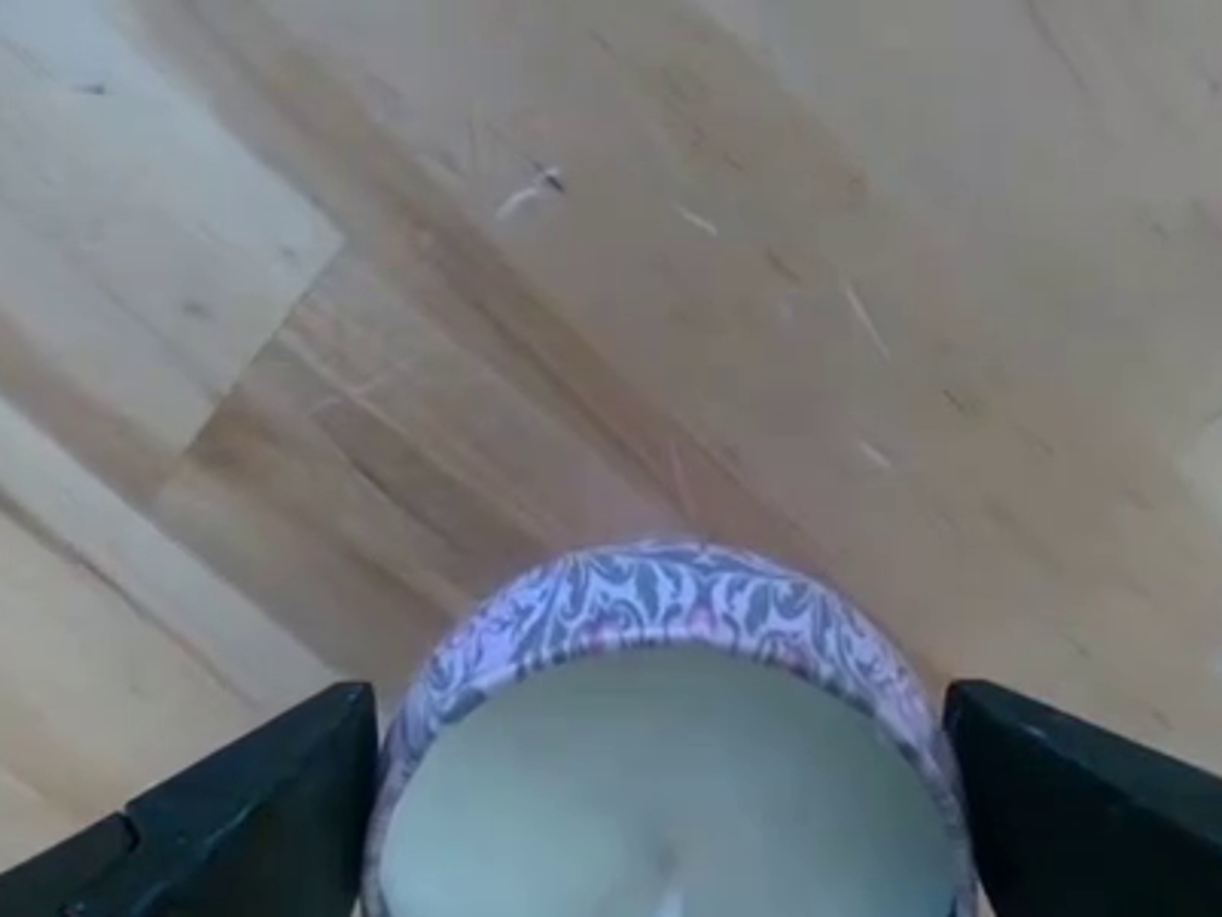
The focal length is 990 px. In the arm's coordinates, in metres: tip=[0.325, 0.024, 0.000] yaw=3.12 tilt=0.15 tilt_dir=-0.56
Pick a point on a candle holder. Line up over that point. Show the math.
Candle holder: at (665, 595)
Spot straight below the gripper: (681, 716)
Error right in the image ≈ -0.001 m
Error up in the image ≈ 0.019 m
Image right, in the arm's axes = (cos(yaw), sin(yaw)) = (cos(3.12), sin(3.12)) = (-1.000, 0.022)
Image up, in the arm's axes = (-sin(yaw), cos(yaw)) = (-0.022, -1.000)
Move = error right * image right + error up * image up = -0.001 * (-1.000, 0.022) + 0.019 * (-0.022, -1.000) = (0.001, -0.019) m
Target = tip + move = (0.325, 0.024) + (0.001, -0.019) = (0.326, 0.005) m
Distance to move = sqrt(0.001^2 + (-0.019)^2) = 0.019 m
Lined up before moving (within 0.02 m)? 0.019 < 0.02, so yes
